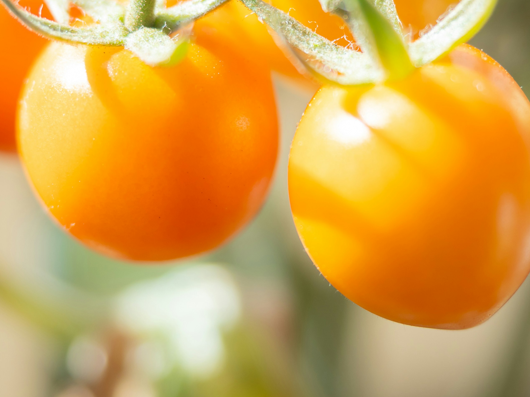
distance camera to the green sepal at [308, 41] ... 9.9 centimetres
the ripe tomato at [423, 191] distance from viewpoint ... 9.5 centimetres
depth to point [122, 241] ... 10.6 centimetres
the ripe tomato at [423, 191] to the green sepal at [308, 41] dist ... 1.9 centimetres
point [102, 149] depth estimate ... 10.2 centimetres
direct distance point [102, 149]–point [122, 241] ... 1.1 centimetres
point-to-point distance point [434, 89]–point [463, 23] ... 0.7 centimetres
camera-to-point [434, 89] distance ... 9.7 centimetres
